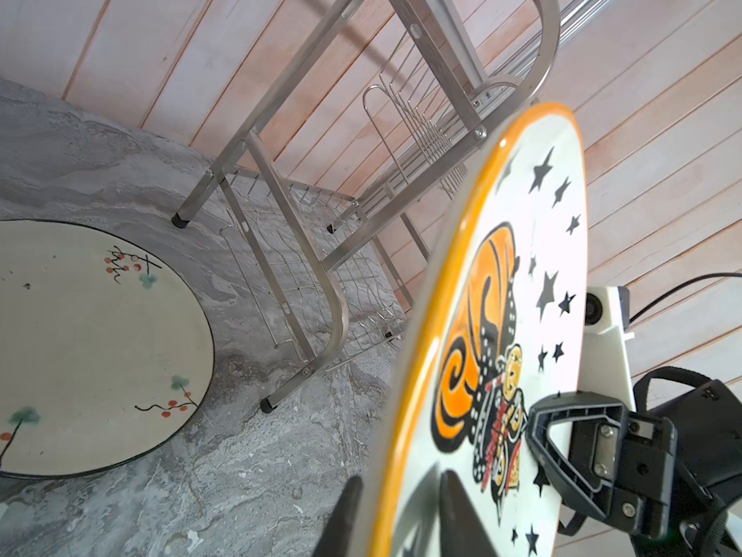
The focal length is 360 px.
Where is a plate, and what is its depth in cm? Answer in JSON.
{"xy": [60, 360], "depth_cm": 26.5}
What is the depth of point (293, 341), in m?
0.46
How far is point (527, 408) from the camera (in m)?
0.18
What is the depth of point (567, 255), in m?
0.18
